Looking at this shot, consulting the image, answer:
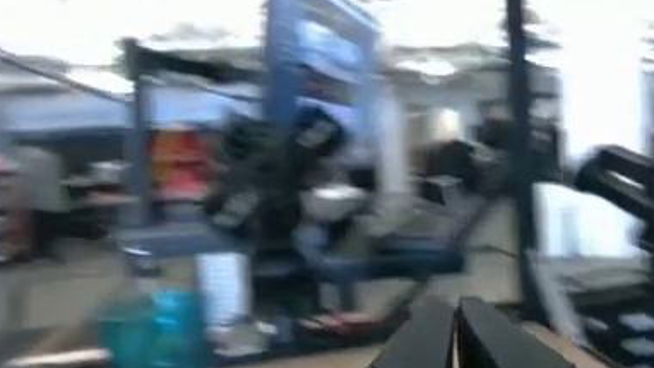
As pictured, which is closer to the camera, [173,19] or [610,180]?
[610,180]

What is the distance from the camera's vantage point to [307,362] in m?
0.812

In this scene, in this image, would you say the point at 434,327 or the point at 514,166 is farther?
the point at 514,166

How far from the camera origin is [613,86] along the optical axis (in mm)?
4211

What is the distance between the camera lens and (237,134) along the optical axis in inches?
25.00

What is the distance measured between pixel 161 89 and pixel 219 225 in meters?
1.027

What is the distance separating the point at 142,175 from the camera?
5.009ft

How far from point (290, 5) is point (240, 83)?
44.1cm

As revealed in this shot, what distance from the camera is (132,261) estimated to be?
1.521 meters

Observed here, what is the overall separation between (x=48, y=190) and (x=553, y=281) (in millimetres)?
5311

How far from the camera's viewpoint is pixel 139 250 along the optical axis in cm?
148.7

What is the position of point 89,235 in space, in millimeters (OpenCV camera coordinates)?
(-2165, 488, 5437)

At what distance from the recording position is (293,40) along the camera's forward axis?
4.313ft

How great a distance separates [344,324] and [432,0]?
432.4 centimetres

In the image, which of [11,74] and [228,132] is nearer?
[228,132]

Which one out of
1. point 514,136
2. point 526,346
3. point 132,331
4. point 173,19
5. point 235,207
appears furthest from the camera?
point 173,19

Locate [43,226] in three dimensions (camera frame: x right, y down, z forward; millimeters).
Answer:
(-2526, 400, 5357)

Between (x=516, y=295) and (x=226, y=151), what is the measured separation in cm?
57.6

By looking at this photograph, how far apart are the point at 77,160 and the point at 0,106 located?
0.734m

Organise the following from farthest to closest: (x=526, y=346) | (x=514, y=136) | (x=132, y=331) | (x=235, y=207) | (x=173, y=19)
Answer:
(x=173, y=19), (x=514, y=136), (x=235, y=207), (x=132, y=331), (x=526, y=346)

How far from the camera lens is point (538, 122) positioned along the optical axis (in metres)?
0.851

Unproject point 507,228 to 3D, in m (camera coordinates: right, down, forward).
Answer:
(0.297, 0.073, 0.880)

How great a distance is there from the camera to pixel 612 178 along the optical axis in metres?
0.909
